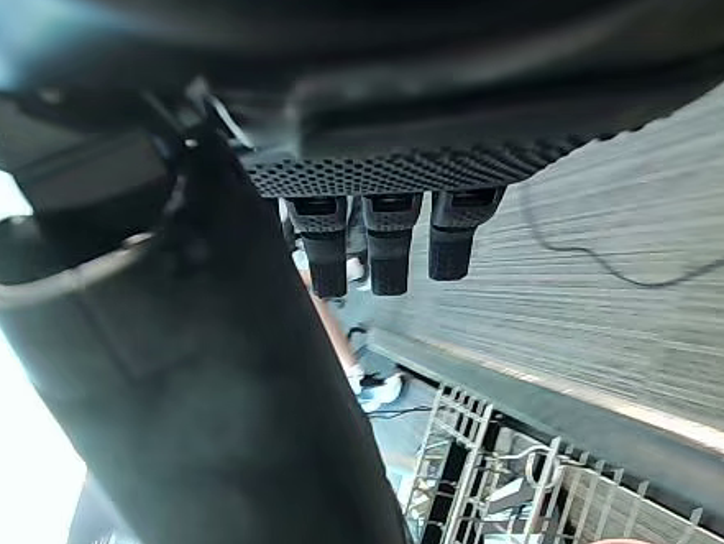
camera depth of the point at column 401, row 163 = 76 mm
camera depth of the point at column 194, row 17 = 43 mm
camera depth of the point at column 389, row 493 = 67 mm
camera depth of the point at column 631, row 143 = 1142 mm
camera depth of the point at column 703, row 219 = 900 mm
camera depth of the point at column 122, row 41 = 44 mm
